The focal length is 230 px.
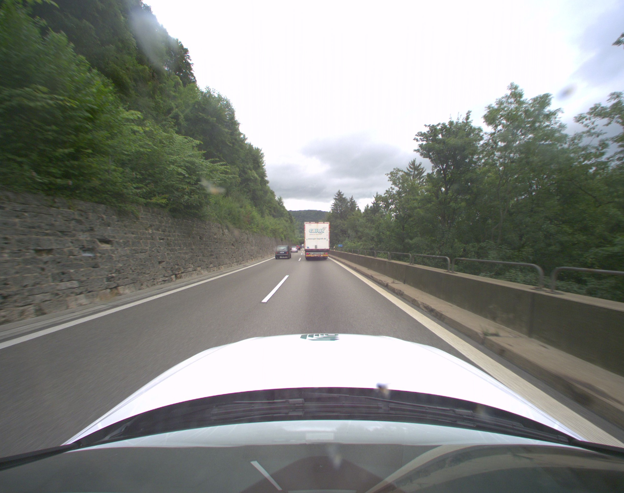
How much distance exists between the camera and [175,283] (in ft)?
32.0

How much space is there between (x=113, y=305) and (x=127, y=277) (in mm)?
1696

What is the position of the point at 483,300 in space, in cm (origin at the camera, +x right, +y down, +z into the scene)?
(324, 106, 454)

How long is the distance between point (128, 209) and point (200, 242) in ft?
17.3

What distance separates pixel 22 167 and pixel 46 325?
12.0ft

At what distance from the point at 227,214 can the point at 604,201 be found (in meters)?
22.6

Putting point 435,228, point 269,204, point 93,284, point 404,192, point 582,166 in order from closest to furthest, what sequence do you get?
point 93,284, point 582,166, point 435,228, point 404,192, point 269,204

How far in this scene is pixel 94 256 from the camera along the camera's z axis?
22.3ft

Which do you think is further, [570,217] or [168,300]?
[570,217]

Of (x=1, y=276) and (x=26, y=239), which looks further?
(x=26, y=239)

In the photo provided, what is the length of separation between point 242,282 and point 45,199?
6124mm

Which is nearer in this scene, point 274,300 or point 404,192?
point 274,300

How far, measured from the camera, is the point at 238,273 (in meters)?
13.3

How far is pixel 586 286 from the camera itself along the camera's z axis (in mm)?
7865

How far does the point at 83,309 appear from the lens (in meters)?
5.74

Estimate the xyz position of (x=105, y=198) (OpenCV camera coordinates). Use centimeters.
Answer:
(-694, -151, 770)

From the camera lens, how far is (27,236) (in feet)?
17.2

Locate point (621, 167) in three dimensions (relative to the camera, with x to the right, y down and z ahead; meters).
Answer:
(13.14, -3.29, 10.06)

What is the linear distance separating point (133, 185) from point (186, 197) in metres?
2.00

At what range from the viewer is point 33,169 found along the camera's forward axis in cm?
544

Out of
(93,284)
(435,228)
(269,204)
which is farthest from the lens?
(269,204)

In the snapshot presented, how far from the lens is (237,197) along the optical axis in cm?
2961

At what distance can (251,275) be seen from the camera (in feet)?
40.5
